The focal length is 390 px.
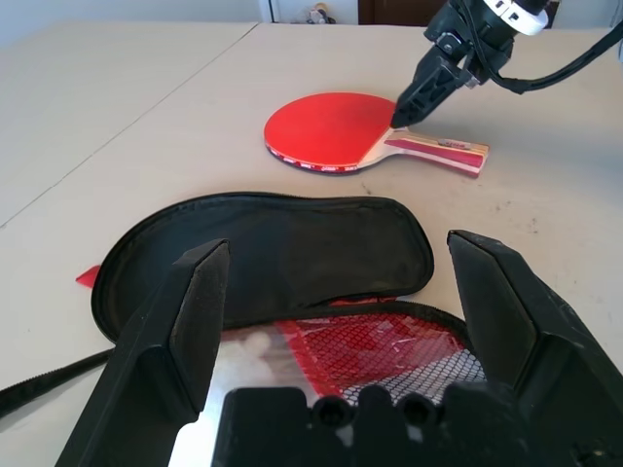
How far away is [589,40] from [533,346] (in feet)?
2.07

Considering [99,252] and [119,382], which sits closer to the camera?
[119,382]

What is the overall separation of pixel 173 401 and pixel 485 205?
1.002 ft

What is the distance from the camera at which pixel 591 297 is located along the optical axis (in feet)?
0.85

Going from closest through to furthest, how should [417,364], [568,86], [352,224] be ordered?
[417,364]
[352,224]
[568,86]

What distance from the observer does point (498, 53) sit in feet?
0.99

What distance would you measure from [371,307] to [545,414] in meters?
0.17

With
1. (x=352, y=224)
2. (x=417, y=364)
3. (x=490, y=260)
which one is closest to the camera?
(x=490, y=260)

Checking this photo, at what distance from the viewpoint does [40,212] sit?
36.0cm

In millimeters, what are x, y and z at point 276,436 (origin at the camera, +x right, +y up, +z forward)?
(-5, -32, 60)

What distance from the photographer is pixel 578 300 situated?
25.7 centimetres

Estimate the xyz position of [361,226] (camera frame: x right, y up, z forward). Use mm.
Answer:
(41, 8, 314)

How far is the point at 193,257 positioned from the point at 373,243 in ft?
0.69

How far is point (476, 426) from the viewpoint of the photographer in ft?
0.19

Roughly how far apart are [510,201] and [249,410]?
1.060ft

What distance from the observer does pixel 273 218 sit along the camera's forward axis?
0.33 m

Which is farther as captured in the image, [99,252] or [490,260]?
[99,252]

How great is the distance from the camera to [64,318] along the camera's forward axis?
0.28m

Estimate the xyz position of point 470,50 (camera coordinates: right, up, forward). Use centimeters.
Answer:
(12.8, 15.0, 30.9)

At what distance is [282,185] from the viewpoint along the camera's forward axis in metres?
0.36

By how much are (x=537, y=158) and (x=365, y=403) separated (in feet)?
1.24

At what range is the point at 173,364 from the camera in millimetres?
80

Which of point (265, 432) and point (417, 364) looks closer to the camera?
point (265, 432)
